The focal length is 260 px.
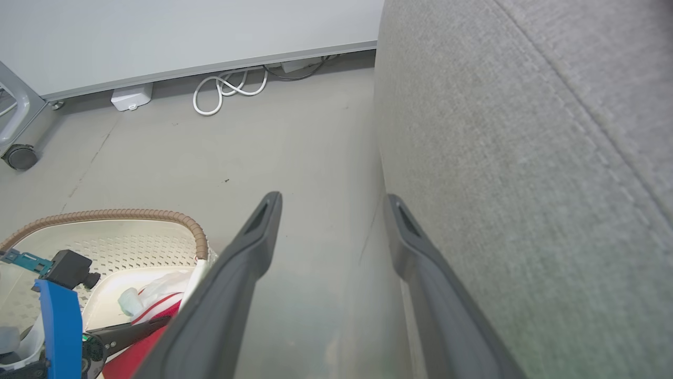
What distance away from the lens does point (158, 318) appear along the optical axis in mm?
281

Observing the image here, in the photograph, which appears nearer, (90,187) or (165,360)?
(165,360)

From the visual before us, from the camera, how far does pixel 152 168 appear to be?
0.543m

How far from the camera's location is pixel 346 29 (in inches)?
22.24

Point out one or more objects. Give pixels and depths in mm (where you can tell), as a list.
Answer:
- white cable (225, 92)
- seat (526, 158): 94 mm
- caster wheel (18, 156)

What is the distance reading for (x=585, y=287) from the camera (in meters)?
0.070

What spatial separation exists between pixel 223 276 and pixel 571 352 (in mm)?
101

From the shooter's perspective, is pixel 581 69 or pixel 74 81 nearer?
pixel 581 69

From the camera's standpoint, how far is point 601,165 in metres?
0.074

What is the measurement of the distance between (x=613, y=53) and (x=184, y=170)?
608 millimetres

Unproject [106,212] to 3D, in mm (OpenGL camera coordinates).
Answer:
(-268, -30, -293)

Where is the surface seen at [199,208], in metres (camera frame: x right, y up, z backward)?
(-0.252, -0.039, -0.475)

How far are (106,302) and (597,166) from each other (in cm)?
55.9

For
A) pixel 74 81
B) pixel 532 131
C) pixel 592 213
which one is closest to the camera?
pixel 592 213

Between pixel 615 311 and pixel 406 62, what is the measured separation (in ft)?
0.637

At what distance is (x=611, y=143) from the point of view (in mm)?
74

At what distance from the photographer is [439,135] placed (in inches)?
5.78

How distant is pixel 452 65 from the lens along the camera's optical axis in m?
0.142
